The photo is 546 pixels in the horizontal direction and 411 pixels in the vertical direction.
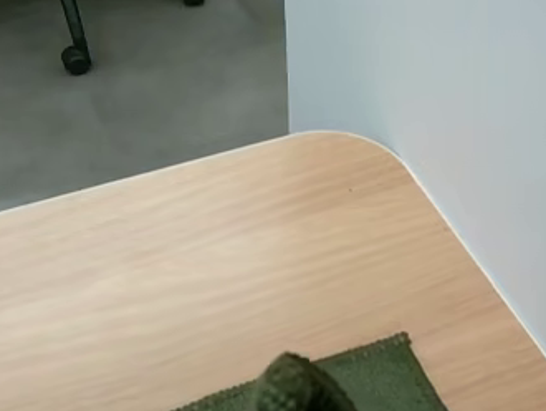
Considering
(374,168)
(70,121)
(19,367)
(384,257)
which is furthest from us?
(70,121)

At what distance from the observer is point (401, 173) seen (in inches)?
13.15

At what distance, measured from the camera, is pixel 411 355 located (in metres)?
0.257

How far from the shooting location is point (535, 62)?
0.219 metres

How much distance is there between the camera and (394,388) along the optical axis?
0.247 meters

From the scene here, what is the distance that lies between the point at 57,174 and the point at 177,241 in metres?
1.142

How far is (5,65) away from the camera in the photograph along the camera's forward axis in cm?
162.5

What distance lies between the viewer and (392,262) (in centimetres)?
29.4

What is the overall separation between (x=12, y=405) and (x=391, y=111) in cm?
22.3

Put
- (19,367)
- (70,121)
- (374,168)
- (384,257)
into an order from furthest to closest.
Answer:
(70,121) > (374,168) > (384,257) > (19,367)

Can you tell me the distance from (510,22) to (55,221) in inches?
8.68

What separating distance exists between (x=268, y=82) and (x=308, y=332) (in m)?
1.343

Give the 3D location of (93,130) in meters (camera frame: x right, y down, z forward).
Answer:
(-0.383, -0.160, 1.466)

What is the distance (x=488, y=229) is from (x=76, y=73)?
1453mm

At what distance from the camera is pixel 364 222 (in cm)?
31.2

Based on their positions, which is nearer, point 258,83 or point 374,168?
point 374,168

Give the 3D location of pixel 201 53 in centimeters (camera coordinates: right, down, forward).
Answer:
(-17.1, -36.8, 164.4)

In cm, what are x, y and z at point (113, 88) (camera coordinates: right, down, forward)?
(-36.1, -26.5, 155.8)

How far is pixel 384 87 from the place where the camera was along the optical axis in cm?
33.7

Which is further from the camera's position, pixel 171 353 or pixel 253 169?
pixel 253 169

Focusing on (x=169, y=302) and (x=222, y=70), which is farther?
(x=222, y=70)

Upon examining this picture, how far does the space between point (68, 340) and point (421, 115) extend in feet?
0.616

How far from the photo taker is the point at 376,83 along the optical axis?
346 mm
